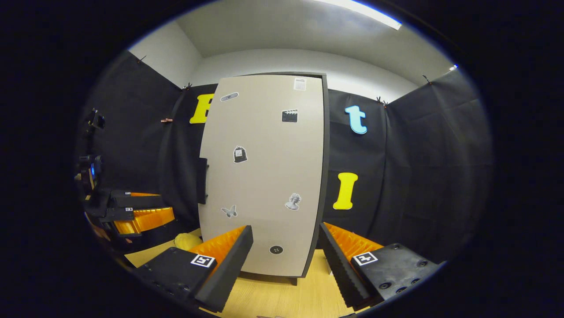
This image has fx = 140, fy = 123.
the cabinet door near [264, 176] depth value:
0.353 m
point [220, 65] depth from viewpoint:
1.254 m
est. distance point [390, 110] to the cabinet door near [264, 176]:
1.261 m
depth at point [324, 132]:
0.359 m
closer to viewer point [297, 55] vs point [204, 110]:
point [204, 110]
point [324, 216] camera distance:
0.864 m
